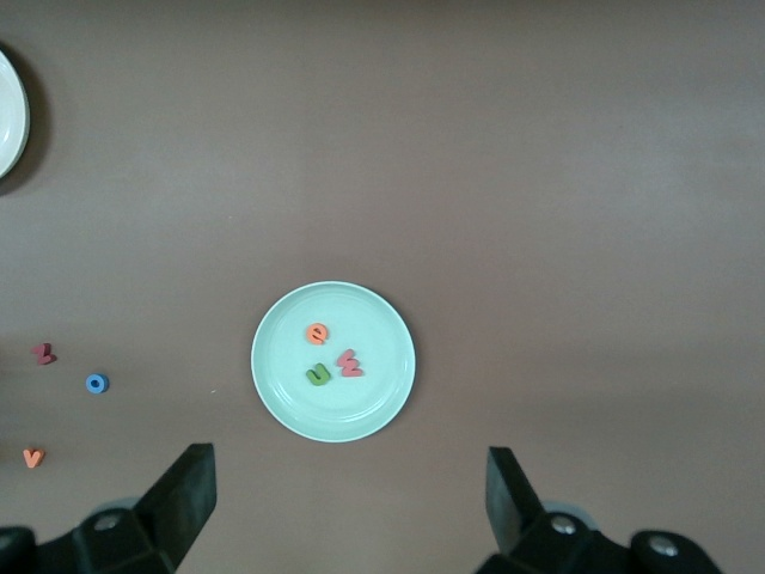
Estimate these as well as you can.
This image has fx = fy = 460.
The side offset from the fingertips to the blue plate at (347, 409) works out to 3 cm left.
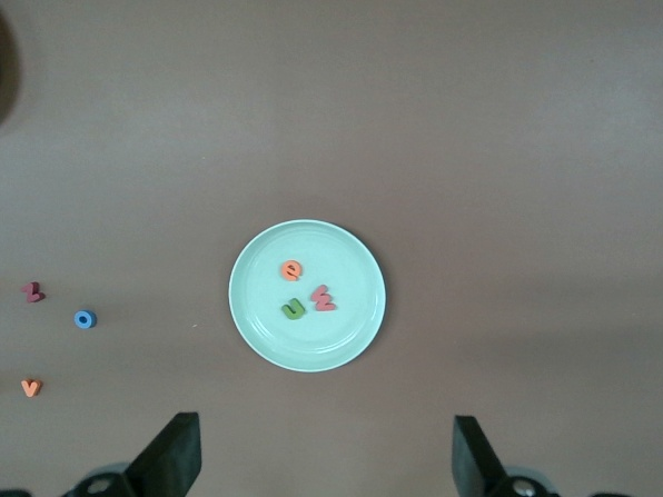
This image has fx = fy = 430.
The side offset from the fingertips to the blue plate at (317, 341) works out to 4 cm left.
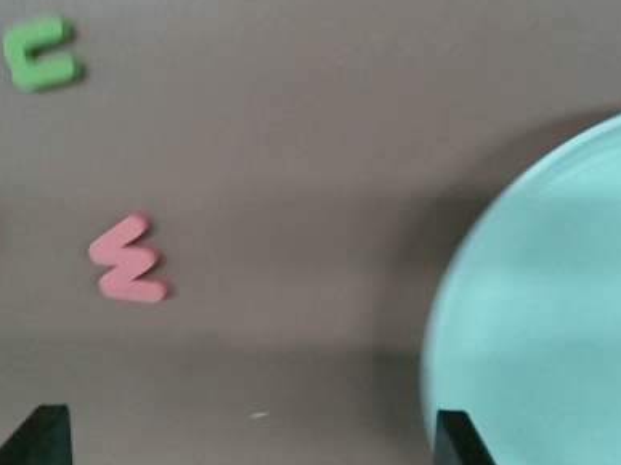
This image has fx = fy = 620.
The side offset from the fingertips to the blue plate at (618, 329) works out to 14 cm right.
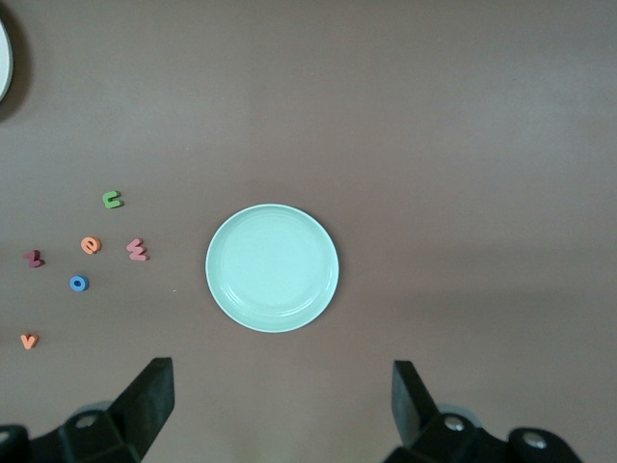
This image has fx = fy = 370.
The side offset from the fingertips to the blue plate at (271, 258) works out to 5 cm left.
